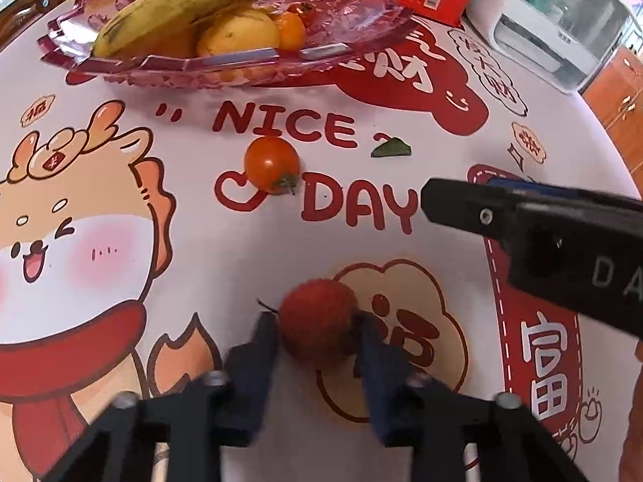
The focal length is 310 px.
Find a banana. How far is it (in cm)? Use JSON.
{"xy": [187, 6], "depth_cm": 11.7}
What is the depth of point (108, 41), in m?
0.107
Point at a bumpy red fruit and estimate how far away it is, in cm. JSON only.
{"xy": [317, 325], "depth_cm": 10.8}
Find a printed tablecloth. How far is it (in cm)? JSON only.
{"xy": [195, 256], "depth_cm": 13.7}
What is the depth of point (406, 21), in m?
0.152
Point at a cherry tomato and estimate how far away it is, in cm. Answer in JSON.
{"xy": [272, 163], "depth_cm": 14.1}
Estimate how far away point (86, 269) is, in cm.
12.2
